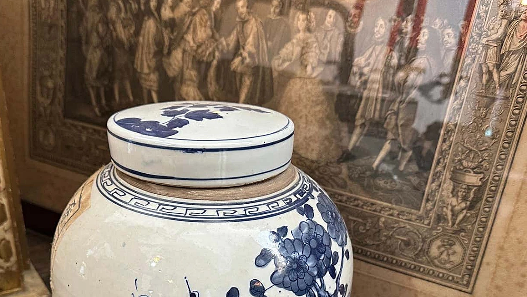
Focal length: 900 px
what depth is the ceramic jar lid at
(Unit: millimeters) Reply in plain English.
About 674 millimetres.

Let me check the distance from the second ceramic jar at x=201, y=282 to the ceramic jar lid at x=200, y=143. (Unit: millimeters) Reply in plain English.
roughly 104 millimetres

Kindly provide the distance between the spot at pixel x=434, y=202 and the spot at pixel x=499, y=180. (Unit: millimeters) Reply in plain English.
Straight line: 66 millimetres.

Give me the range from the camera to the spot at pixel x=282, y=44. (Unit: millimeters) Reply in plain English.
The spot at pixel x=282, y=44 sits about 868 millimetres away.

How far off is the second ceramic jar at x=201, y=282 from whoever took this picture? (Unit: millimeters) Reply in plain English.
I'd estimate 668 millimetres.

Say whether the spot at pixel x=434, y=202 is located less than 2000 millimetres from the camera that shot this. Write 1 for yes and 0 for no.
1

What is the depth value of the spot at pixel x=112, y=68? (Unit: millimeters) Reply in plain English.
Approximately 1001 millimetres.

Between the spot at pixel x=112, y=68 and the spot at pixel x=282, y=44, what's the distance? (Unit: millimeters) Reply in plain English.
That's roughly 224 millimetres.

